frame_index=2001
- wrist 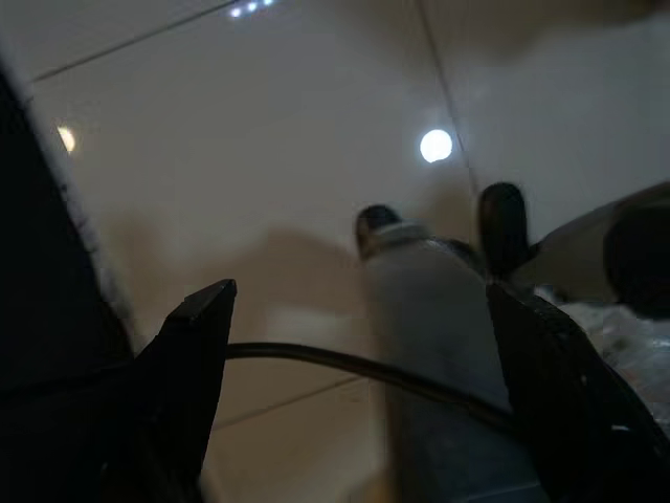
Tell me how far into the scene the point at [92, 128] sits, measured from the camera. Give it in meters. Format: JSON {"estimate_m": 0.560}
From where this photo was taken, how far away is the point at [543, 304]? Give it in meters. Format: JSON {"estimate_m": 0.089}
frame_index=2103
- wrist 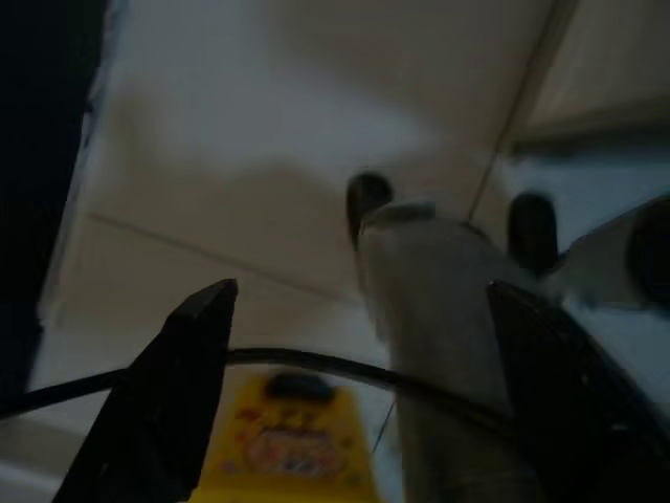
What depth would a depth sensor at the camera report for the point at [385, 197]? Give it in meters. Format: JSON {"estimate_m": 0.552}
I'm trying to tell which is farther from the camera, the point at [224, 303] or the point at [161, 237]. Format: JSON {"estimate": "point at [161, 237]"}
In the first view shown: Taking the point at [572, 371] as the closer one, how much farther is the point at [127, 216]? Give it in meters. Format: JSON {"estimate_m": 0.502}
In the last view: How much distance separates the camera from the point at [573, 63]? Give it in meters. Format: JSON {"estimate_m": 0.557}
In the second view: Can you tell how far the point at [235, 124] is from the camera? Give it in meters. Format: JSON {"estimate_m": 0.564}
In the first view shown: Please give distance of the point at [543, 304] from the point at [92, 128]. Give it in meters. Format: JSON {"estimate_m": 0.626}
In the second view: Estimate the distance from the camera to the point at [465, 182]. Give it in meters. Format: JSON {"estimate_m": 0.598}
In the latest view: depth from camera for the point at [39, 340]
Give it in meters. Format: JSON {"estimate_m": 0.606}
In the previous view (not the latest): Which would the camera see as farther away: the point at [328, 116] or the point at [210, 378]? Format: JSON {"estimate": "point at [328, 116]"}
